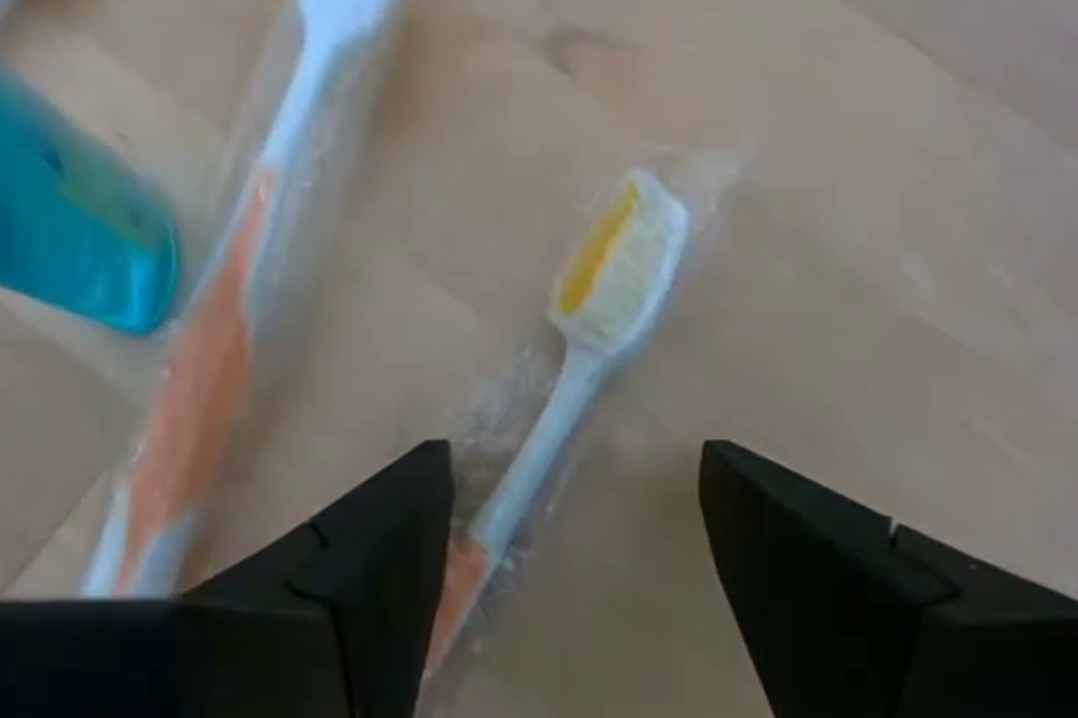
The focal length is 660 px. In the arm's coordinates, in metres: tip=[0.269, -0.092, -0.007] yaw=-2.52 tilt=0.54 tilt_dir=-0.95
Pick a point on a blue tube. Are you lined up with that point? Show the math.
Blue tube: at (7, 176)
Where the gripper would land: (573, 466)
Error right in the picture ≈ -0.068 m
Error up in the picture ≈ 0.032 m
Picture right, in the arm's axes = (cos(yaw), sin(yaw)) = (cos(-2.52), sin(-2.52)) = (-0.813, -0.582)
Picture up, in the arm's axes = (-sin(yaw), cos(yaw)) = (0.582, -0.813)
Move = error right × picture right + error up × picture up = -0.068 × (-0.813, -0.582) + 0.032 × (0.582, -0.813) = (0.074, 0.014) m
Goal = tip + move = (0.269, -0.092) + (0.074, 0.014) = (0.343, -0.078) m
Distance to move = √(0.074² + 0.014²) = 0.075 m
Lined up (within 0.02 m)? 0.075 ≥ 0.02, so no
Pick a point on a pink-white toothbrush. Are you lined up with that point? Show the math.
Pink-white toothbrush: at (620, 285)
Where the gripper would land: (573, 466)
Error right in the picture ≈ 0.008 m
Error up in the picture ≈ 0.030 m
Picture right, in the arm's axes = (cos(yaw), sin(yaw)) = (cos(-2.52), sin(-2.52)) = (-0.813, -0.582)
Picture up, in the arm's axes = (-sin(yaw), cos(yaw)) = (0.582, -0.813)
Move = error right × picture right + error up × picture up = 0.008 × (-0.813, -0.582) + 0.030 × (0.582, -0.813) = (0.011, -0.029) m
Goal = tip + move = (0.269, -0.092) + (0.011, -0.029) = (0.280, -0.121) m
Distance to move = √(0.011² + (-0.029)²) = 0.031 m
Lined up (within 0.02 m)? 0.031 ≥ 0.02, so no
